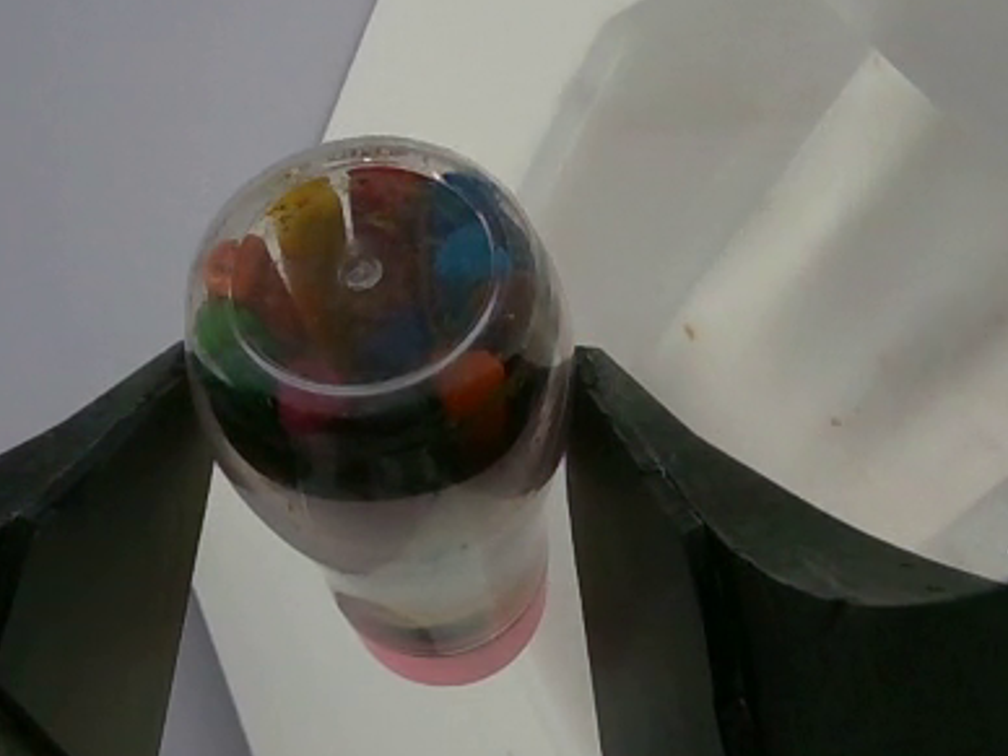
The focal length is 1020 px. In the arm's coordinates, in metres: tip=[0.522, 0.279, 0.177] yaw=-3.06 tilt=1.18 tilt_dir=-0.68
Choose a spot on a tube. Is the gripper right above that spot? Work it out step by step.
Tube: pixel (383, 380)
Going straight down, the gripper lands at: (994, 271)
Offset right in the picture ≈ 0.031 m (measured parallel to the ground, though from here the point appears left of the landing spot)
Offset up in the picture ≈ 0.011 m (measured parallel to the ground, though from here the point appears below the landing spot)
Picture right, in the arm's axes = (cos(yaw), sin(yaw)) = (cos(-3.06), sin(-3.06)) = (-0.997, -0.082)
Picture up, in the arm's axes = (-sin(yaw), cos(yaw)) = (0.082, -0.997)
Move = offset right × picture right + offset up × picture up = 0.031 × (-0.997, -0.082) + 0.011 × (0.082, -0.997) = (-0.030, -0.014) m
New position = tip + move = (0.522, 0.279) + (-0.030, -0.014) = (0.492, 0.265) m
Distance to move = √((-0.030)² + (-0.014)²) = 0.033 m
Lined up (within 0.02 m)? 0.033 ≥ 0.02, so no
